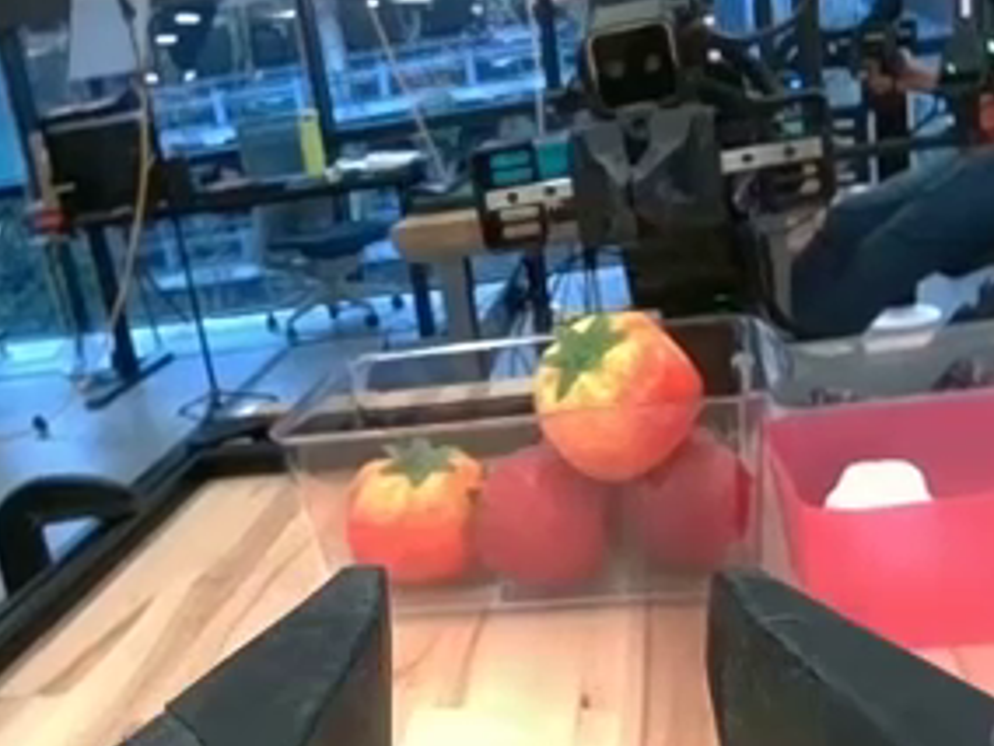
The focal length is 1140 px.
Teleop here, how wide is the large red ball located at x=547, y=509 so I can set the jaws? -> It measures about 2.4 in.
